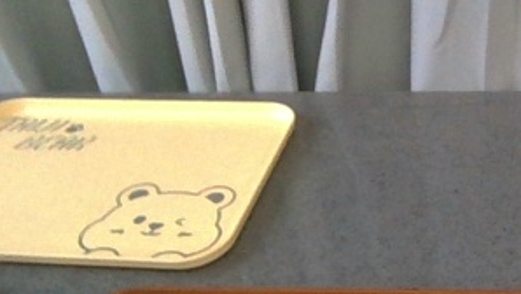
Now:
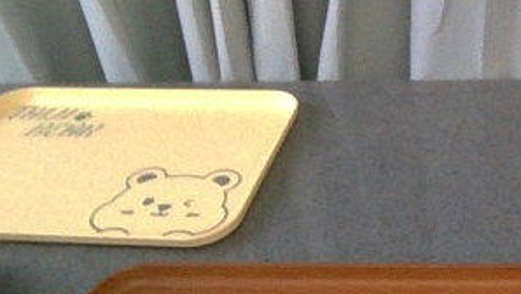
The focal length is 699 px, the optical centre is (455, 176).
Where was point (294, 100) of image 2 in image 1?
[291, 112]
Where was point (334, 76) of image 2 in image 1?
[333, 87]
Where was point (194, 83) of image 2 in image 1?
[189, 93]
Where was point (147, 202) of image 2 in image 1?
[138, 220]
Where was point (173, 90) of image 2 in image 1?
[167, 101]
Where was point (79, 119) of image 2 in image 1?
[70, 132]
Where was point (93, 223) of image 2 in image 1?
[82, 242]
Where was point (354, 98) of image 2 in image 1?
[352, 110]
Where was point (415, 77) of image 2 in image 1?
[416, 89]
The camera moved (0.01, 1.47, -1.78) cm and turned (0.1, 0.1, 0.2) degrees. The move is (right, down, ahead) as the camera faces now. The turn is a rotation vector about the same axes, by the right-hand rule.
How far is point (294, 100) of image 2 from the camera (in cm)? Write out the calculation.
Same point in image 1: (291, 112)
Lens distortion: small
Without the rotation = (291, 112) rotated by (-0.1, -0.1, -0.2) degrees = (290, 114)
Disparity in y = 114 - 100 = 14 px
Pixels from centre = 114 - 176 = -62 px
Depth = (focal length · move down - pixels from centre · move ahead) / disparity = (699 · 1.47 - (-62) · (-1.78)) / 14 = (1027.53 - 110.36) / 14 = 917.17 / 14 = 65.5 cm
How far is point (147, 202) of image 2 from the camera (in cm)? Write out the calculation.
Same point in image 1: (138, 220)
Lens distortion: small
Without the rotation = (138, 220) rotated by (-0.1, -0.1, -0.2) degrees = (137, 222)
Disparity in y = 222 - 202 = 20 px
Pixels from centre = 222 - 176 = 46 px
Depth = (focal length · move down - pixels from centre · move ahead) / disparity = (699 · 1.47 - 46 · (-1.78)) / 20 = (1027.53 - (-81.88)) / 20 = 1109.41 / 20 = 55.5 cm
